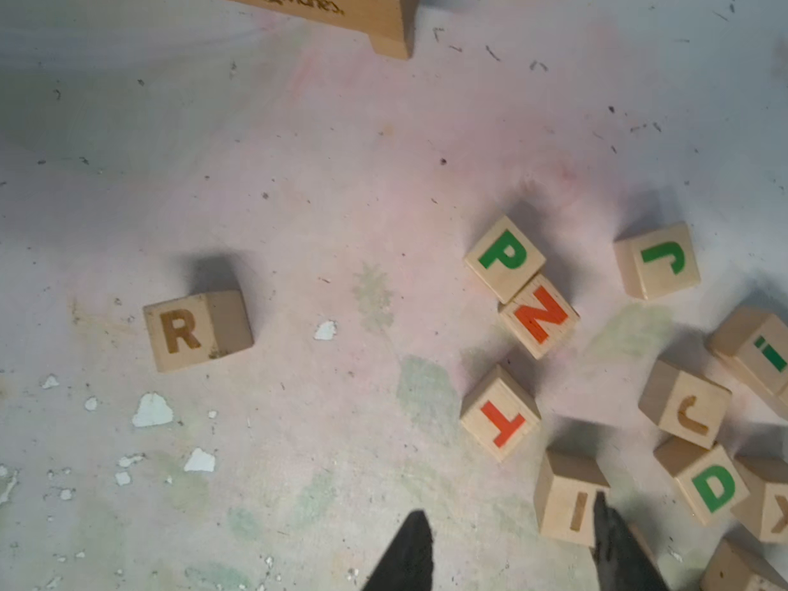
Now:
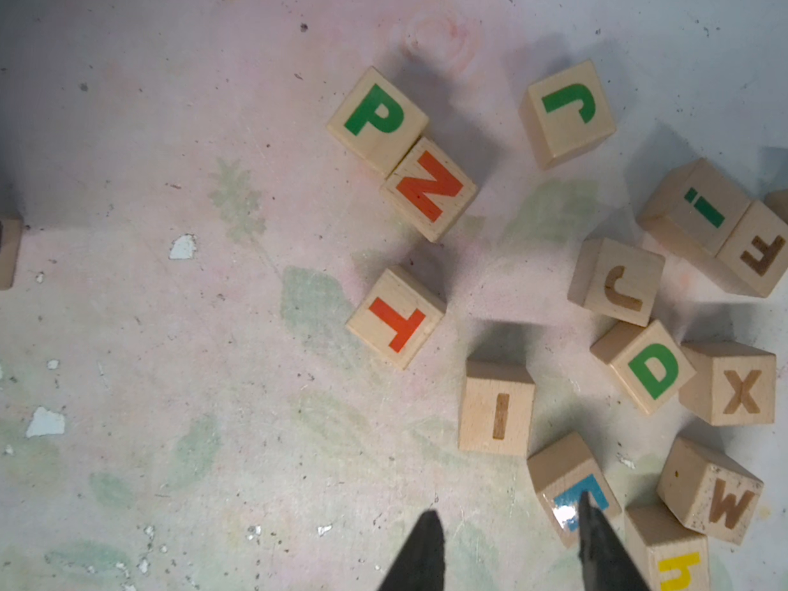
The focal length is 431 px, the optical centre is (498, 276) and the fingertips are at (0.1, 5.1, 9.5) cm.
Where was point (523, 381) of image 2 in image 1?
[599, 482]
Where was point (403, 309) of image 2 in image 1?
[508, 412]
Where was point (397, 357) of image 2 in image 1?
[498, 451]
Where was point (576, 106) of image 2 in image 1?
[668, 259]
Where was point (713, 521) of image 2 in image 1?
out of view
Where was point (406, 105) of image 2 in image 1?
[529, 248]
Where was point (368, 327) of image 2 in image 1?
[478, 424]
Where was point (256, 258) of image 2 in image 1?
[382, 345]
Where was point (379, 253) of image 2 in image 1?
[482, 351]
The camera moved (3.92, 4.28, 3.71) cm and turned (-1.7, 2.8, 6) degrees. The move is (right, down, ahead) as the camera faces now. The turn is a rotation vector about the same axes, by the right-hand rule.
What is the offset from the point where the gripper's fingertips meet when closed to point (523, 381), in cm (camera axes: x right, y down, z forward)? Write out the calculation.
Match in image 1: (599, 482)
Lens distortion: small
With the camera's turn undone = (599, 482) rotated by (1.7, -2.8, -6) degrees = (596, 454)
Disparity in x = 596 - 523 = 73 px
Pixels from centre = 596 - 498 = 98 px
Depth = (focal length * move right - pixels from centre * move ahead) / disparity = (431 * 3.92 - 98 * 3.71) / 73 = (1689.52 - 363.58) / 73 = 1325.94 / 73 = 18.2 cm
Right of the camera ≈ 1.1 cm
Down from the camera ≈ 4.1 cm
Offset = (right, down, depth) - fingertips = (1.1, 4.1, 18.2) - (0.1, 5.1, 9.5) = (1.0, -1.0, 8.7) cm
If I closed now, would that point be between the fingertips? no
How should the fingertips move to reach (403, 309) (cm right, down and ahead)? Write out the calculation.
Match in image 1: (508, 412)
Lens distortion: small
With the camera's turn undone = (508, 412) rotated by (1.7, -2.8, -6) degrees = (500, 397)
Disparity in x = 500 - 403 = 97 px
Pixels from centre = 500 - 498 = 2 px
Depth = (focal length * move right - pixels from centre * move ahead) / disparity = (431 * 3.92 - 2 * 3.71) / 97 = (1689.52 - 7.42) / 97 = 1682.1 / 97 = 17.3 cm
Right of the camera = (x - centre x) * depth / focal length = (403 - 498) * 17.3 / 431 = -3.8 cm
Down from the camera = (y - centre y) * depth / focal length = (309 - 276) * 17.3 / 431 = 1.3 cm
Offset = (right, down, depth) - fingertips = (-3.8, 1.3, 17.3) - (0.1, 5.1, 9.5) = (-3.9, -3.8, 7.8) cm
If I closed now, would that point be between the fingertips? no
